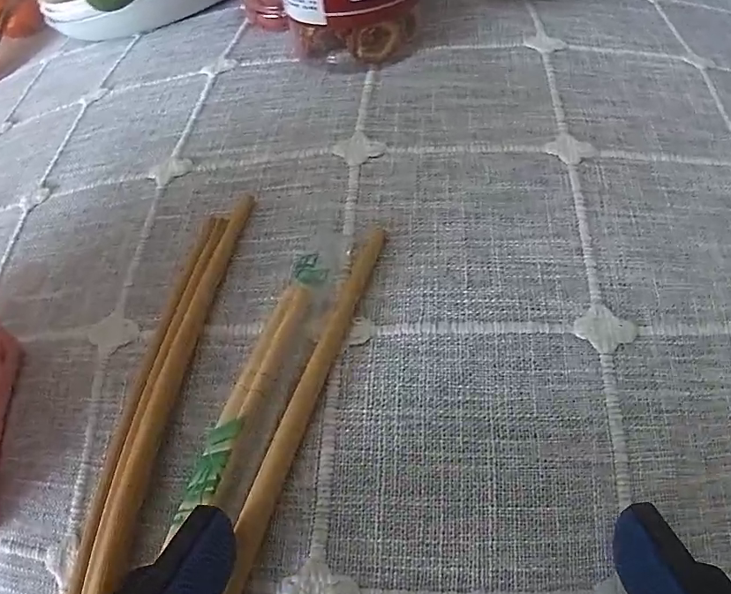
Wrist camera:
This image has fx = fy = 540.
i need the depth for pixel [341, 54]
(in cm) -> Approx. 21.1cm.
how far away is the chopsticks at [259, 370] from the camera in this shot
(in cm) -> Approx. 14.0cm.
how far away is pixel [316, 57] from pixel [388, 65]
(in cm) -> Approx. 3.1cm.
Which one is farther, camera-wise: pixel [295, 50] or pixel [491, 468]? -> Pixel [295, 50].
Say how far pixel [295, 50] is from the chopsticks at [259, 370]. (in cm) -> Approx. 15.7cm.
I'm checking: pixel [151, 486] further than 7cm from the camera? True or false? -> True.
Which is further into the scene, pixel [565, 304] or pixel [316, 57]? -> Pixel [316, 57].
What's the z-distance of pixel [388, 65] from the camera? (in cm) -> Approx. 21.1cm.
